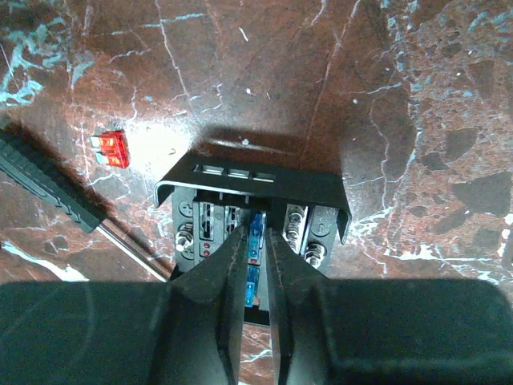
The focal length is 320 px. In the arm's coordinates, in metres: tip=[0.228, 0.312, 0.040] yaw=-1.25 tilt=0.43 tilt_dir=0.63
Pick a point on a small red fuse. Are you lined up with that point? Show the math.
Small red fuse: at (111, 143)
Spot straight below the gripper: (247, 230)
Gap right in the picture ≈ -0.075 m
Gap up in the picture ≈ 0.033 m
Picture right, in the arm's axes = (cos(yaw), sin(yaw)) = (cos(-1.25), sin(-1.25)) = (0.315, -0.949)
Picture up, in the arm's axes = (-sin(yaw), cos(yaw)) = (0.949, 0.315)
Move = gap right × picture right + gap up × picture up = -0.075 × (0.315, -0.949) + 0.033 × (0.949, 0.315) = (0.008, 0.082) m
New position = tip + move = (0.228, 0.312) + (0.008, 0.082) = (0.236, 0.394) m
Length of the move = √(0.008² + 0.082²) = 0.082 m
Lined up (within 0.02 m)? 0.082 ≥ 0.02, so no
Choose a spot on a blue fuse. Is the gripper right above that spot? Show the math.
Blue fuse: at (253, 272)
Spot straight below the gripper: (247, 230)
Gap right in the picture ≈ 0.003 m
Gap up in the picture ≈ -0.025 m
Picture right, in the arm's axes = (cos(yaw), sin(yaw)) = (cos(-1.25), sin(-1.25)) = (0.315, -0.949)
Picture up, in the arm's axes = (-sin(yaw), cos(yaw)) = (0.949, 0.315)
Move = gap right × picture right + gap up × picture up = 0.003 × (0.315, -0.949) + (-0.025) × (0.949, 0.315) = (-0.023, -0.011) m
New position = tip + move = (0.228, 0.312) + (-0.023, -0.011) = (0.205, 0.301) m
Length of the move = √((-0.023)² + (-0.011)²) = 0.025 m
Lined up (within 0.02 m)? 0.025 ≥ 0.02, so no
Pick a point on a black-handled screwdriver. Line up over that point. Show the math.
Black-handled screwdriver: at (22, 162)
Spot straight below the gripper: (247, 230)
Gap right in the picture ≈ -0.122 m
Gap up in the picture ≈ 0.025 m
Picture right, in the arm's axes = (cos(yaw), sin(yaw)) = (cos(-1.25), sin(-1.25)) = (0.315, -0.949)
Picture up, in the arm's axes = (-sin(yaw), cos(yaw)) = (0.949, 0.315)
Move = gap right × picture right + gap up × picture up = -0.122 × (0.315, -0.949) + 0.025 × (0.949, 0.315) = (-0.015, 0.124) m
New position = tip + move = (0.228, 0.312) + (-0.015, 0.124) = (0.213, 0.436) m
Length of the move = √((-0.015)² + 0.124²) = 0.125 m
Lined up before moving (within 0.02 m)? 0.125 ≥ 0.02, so no
